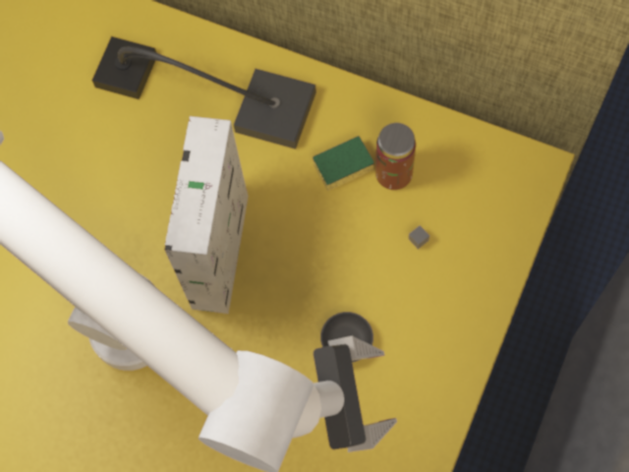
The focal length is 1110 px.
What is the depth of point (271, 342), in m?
1.741
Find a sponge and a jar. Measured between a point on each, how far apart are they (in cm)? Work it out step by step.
Sponge: pixel (343, 162), depth ≈ 181.7 cm
Jar: pixel (395, 155), depth ≈ 170.5 cm
Gap in the image plane ≈ 7.7 cm
Depth gap = 181.7 - 170.5 = 11.2 cm
Total distance = √(gap in the image plane² + depth gap²) = √(7.7² + 11.2²) = 13.6 cm
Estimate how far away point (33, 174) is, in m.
1.862
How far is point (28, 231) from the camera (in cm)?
119.6
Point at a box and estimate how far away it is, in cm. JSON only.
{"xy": [207, 215], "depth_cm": 152.8}
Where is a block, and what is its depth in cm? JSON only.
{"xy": [419, 237], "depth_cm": 177.1}
